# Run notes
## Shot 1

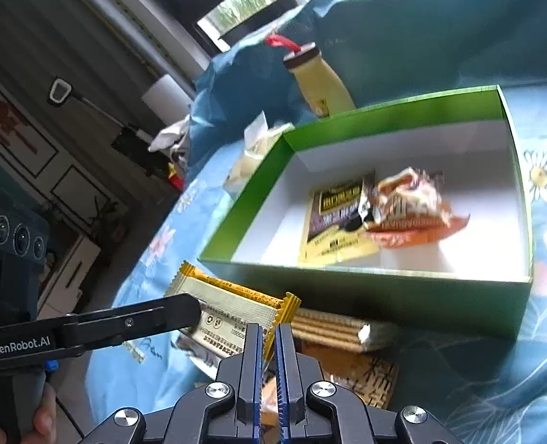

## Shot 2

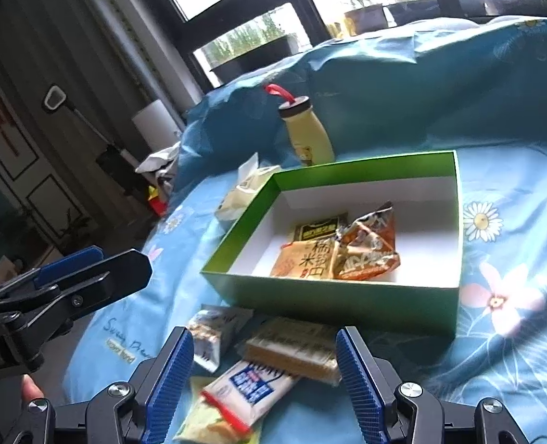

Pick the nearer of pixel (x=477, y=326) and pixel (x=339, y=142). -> pixel (x=477, y=326)
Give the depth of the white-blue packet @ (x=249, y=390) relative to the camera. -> 22.9 centimetres
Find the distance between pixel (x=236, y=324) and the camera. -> 31.8 centimetres
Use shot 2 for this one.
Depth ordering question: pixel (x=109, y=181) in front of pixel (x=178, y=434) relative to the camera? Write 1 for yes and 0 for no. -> 0
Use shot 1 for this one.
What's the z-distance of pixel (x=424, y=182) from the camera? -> 20.6 centimetres
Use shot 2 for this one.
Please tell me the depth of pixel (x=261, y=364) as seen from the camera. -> 25.8 centimetres
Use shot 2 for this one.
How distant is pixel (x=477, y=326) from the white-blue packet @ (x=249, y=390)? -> 20.8 centimetres
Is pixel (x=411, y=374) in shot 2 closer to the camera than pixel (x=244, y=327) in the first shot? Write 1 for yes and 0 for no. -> 0
